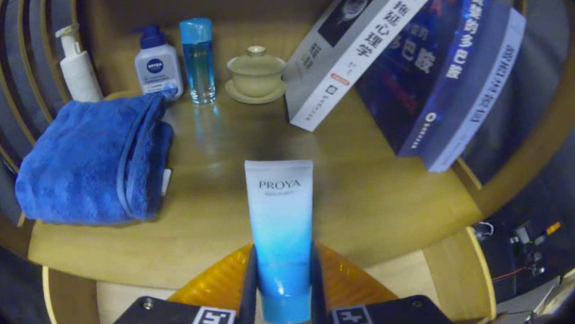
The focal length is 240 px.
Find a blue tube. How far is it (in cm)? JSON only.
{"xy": [279, 229], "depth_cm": 12.3}
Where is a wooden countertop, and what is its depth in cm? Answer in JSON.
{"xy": [382, 200], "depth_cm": 22.3}
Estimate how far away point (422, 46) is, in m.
0.195
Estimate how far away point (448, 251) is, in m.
0.239
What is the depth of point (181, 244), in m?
0.174
